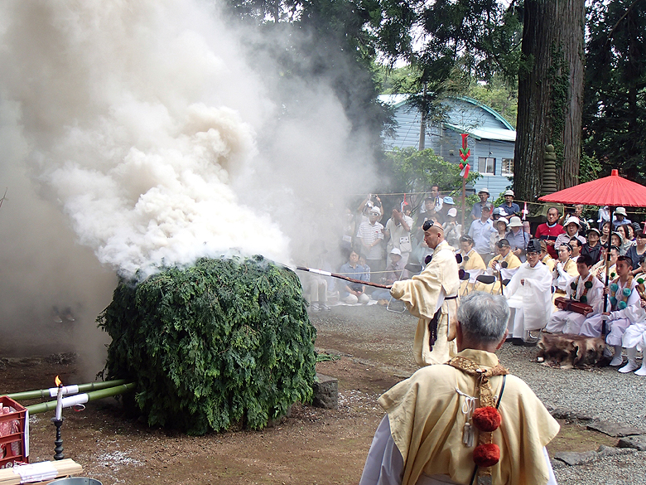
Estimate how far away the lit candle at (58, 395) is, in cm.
399.4
